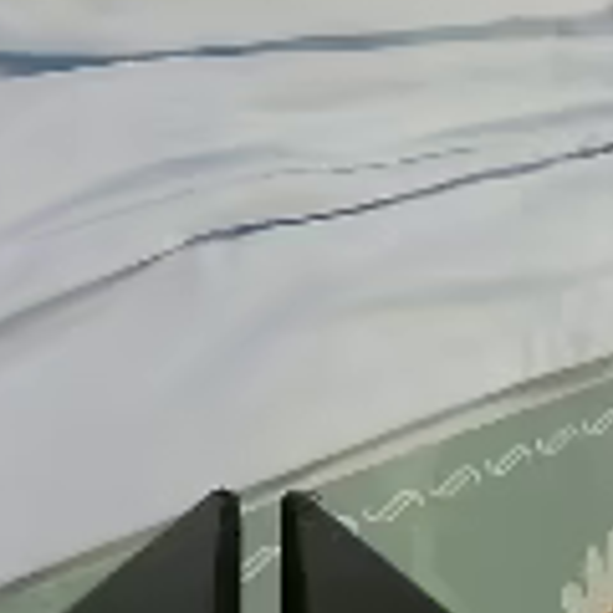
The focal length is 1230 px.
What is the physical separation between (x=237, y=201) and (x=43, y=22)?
0.271ft

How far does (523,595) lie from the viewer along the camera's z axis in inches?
20.11

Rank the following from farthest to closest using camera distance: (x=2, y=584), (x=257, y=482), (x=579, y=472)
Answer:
(x=579, y=472) > (x=257, y=482) > (x=2, y=584)

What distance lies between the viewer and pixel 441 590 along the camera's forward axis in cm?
47.0

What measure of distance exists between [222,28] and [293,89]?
1.32 inches

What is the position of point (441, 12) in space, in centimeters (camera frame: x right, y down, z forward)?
(4.6, -10.0, 42.0)

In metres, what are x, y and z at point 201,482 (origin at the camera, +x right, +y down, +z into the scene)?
(-0.032, 0.054, 0.375)

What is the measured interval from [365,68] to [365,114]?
15 millimetres

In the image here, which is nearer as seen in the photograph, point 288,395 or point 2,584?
point 2,584

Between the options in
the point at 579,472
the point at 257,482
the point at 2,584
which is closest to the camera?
the point at 2,584

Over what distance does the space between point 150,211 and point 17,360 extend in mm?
57

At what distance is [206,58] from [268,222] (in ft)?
0.179

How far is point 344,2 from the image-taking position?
38.8cm

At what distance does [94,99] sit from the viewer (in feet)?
1.072

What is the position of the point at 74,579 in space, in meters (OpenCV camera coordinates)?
(-0.066, 0.078, 0.345)

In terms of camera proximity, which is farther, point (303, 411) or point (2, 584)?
point (303, 411)

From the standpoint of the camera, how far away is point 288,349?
393 millimetres

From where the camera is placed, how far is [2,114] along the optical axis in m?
0.308

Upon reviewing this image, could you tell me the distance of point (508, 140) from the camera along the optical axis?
1.501 ft

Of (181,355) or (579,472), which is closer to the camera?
(181,355)

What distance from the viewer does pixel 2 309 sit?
0.316 m

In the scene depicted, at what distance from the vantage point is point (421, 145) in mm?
423

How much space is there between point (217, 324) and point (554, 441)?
0.200 m
